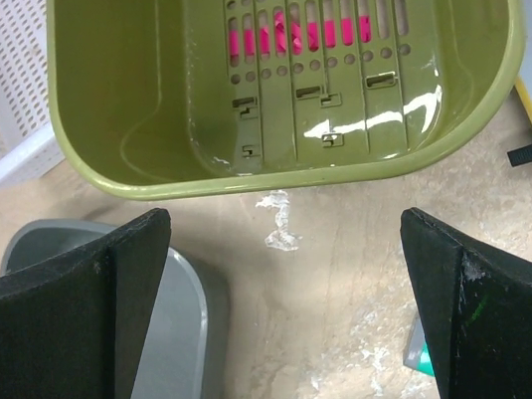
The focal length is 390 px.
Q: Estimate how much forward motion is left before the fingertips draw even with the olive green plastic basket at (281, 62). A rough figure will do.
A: 231 mm
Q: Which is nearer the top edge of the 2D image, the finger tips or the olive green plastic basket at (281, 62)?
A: The olive green plastic basket at (281, 62)
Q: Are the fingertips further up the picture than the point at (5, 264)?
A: Yes
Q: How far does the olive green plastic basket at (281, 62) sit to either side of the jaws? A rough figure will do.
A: Left: 4 mm
